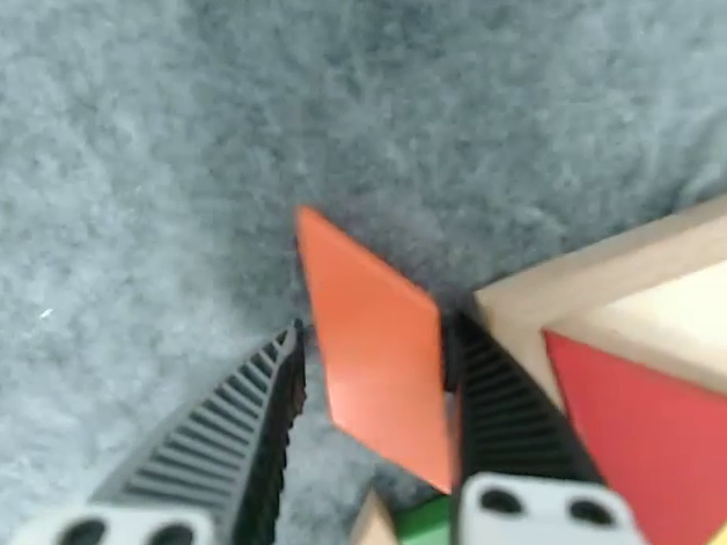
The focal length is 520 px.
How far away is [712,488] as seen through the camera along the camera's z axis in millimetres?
127

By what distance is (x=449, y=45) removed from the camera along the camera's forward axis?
0.10 m

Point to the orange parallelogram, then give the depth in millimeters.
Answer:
[373,352], 115 millimeters

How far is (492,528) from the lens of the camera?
6.9cm

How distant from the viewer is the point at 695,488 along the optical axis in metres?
0.13

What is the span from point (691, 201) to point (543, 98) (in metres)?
0.04

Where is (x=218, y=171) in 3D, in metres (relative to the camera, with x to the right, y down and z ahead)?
(-0.029, -0.020, 0.105)

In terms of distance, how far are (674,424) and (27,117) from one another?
0.15 meters

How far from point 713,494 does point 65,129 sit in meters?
0.17

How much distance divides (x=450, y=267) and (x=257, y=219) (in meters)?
0.04

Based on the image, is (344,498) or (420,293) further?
(344,498)

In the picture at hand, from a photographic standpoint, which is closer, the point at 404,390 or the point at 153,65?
the point at 153,65

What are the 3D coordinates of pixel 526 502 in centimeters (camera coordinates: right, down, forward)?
(2.2, 3.2, 7.3)

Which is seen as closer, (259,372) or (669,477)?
(259,372)

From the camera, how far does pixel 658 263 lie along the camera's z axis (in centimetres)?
10.6

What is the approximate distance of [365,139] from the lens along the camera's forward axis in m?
0.10

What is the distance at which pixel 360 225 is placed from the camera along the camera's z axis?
0.359 ft

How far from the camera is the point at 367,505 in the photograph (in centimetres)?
13.5
